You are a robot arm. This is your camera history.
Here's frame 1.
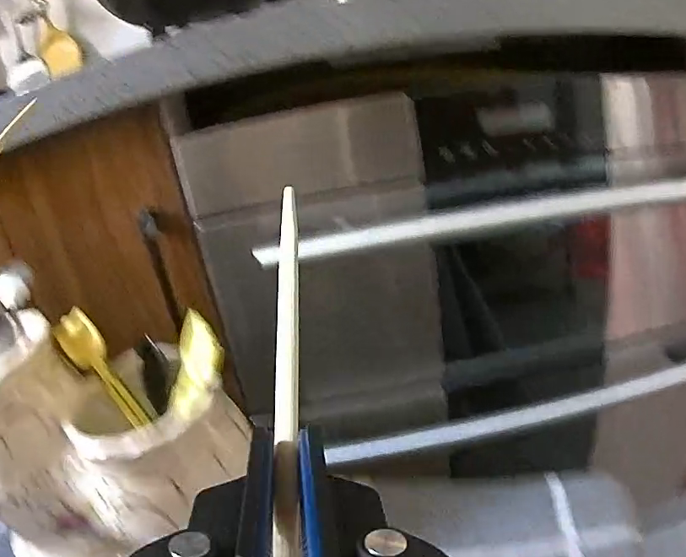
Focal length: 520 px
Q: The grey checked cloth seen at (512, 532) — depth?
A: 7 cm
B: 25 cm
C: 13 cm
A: B
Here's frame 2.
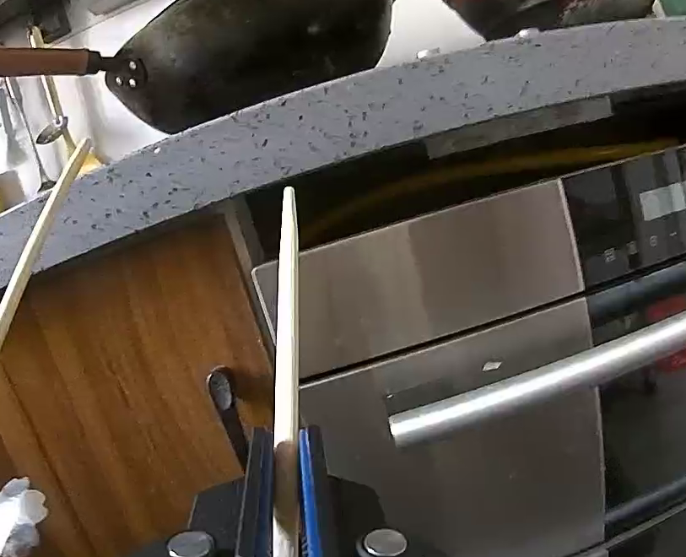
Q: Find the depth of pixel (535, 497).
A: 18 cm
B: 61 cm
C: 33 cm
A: C
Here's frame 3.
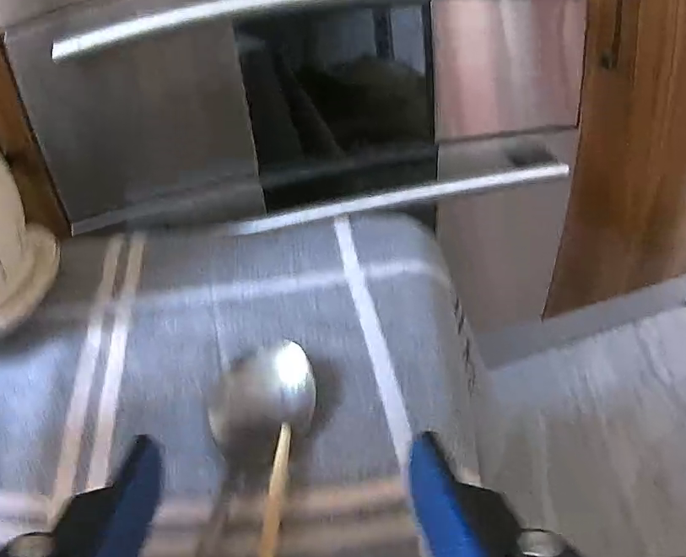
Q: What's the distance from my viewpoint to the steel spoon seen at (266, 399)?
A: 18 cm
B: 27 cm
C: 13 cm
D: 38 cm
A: A
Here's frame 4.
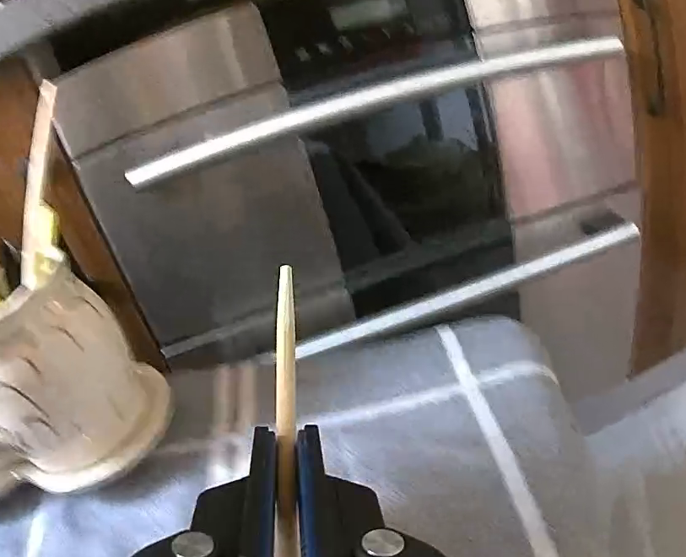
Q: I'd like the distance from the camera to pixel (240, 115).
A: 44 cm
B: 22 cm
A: A
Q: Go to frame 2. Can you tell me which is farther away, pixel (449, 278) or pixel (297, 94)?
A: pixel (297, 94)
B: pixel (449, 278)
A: B
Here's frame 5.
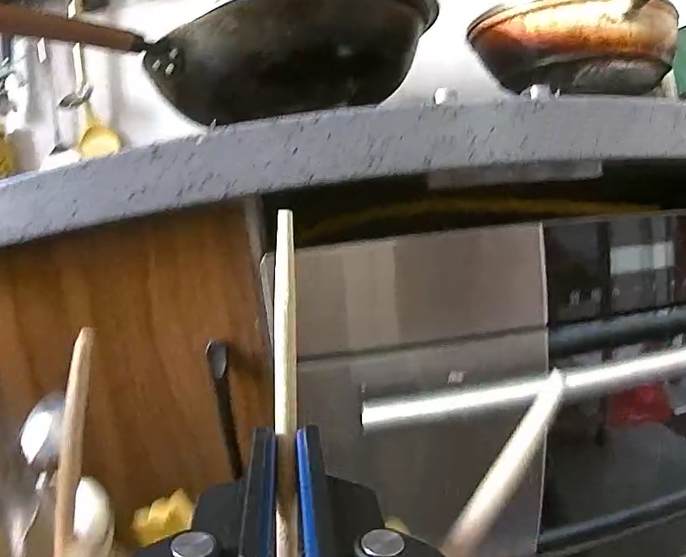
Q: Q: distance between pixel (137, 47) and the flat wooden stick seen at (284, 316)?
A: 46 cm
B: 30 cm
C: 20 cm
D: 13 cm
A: A
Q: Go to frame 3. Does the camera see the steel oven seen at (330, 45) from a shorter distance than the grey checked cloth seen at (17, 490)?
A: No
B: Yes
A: A
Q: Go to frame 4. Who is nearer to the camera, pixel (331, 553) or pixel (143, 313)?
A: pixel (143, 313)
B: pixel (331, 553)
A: B
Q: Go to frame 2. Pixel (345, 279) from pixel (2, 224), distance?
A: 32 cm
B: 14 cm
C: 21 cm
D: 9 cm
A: C
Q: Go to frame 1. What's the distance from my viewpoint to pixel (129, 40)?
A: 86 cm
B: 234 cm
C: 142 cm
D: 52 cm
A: A
